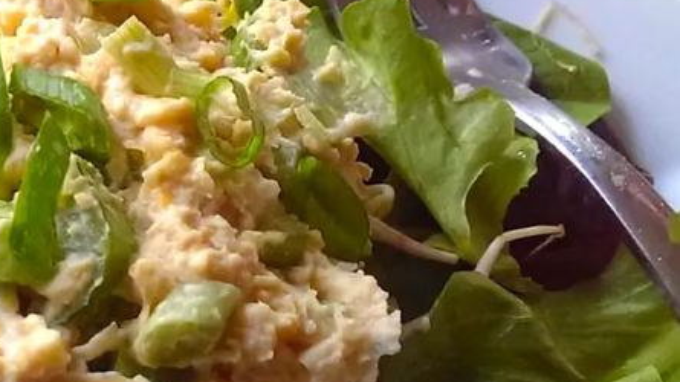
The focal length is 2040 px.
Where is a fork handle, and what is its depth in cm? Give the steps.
Position in the image: (604, 181)
Opposite edges: (506, 80), (677, 315)
Size in pixels = √((677 - 506)² + (315 - 80)²) = 291 px
Physical size ≈ 5.5 cm
Depth = focal length · physical size / size in pixels = 2040 · 5.5 / 291 = 38.6 cm
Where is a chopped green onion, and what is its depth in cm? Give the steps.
Position in the image: (40, 203)
Opposite edges: (31, 280), (52, 116)
Size in pixels = √((52 - 31)² + (280 - 116)²) = 165 px
Physical size ≈ 2.6 cm
Depth = focal length · physical size / size in pixels = 2040 · 2.6 / 165 = 32.1 cm
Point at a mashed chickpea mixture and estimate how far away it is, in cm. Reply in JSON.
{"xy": [178, 240], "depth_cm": 32.8}
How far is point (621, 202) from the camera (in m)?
0.380
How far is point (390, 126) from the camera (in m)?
0.377
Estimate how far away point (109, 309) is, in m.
0.333
